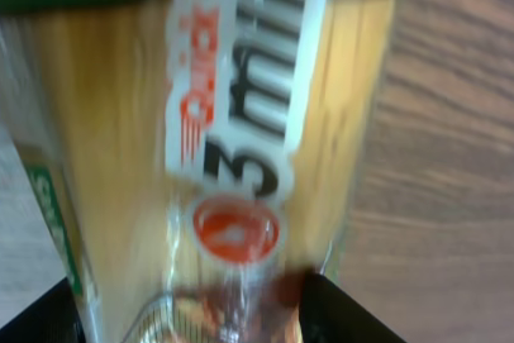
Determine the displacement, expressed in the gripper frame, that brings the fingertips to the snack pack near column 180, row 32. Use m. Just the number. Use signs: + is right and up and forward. (-0.003, 0.059, -0.002)
